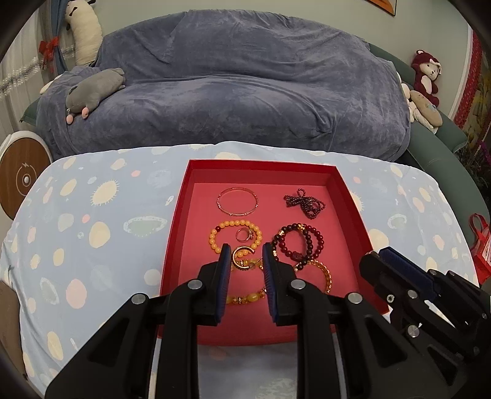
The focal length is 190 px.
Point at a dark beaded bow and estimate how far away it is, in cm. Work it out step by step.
Position in the image: (311, 205)
Edge pixels: (291, 195), (318, 213)
Apparent size = √((318 − 291)² + (213 − 195)²) = 32 px
True size ≈ 5.2 cm
Depth = focal length × true size / apparent size = 190 × 5.2 / 32 = 30.9 cm
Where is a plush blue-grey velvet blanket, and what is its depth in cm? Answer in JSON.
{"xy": [214, 76], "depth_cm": 88.2}
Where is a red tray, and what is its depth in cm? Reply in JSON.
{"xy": [246, 324], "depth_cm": 17.7}
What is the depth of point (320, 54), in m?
0.883
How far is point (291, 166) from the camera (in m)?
0.291
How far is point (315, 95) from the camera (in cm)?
82.4
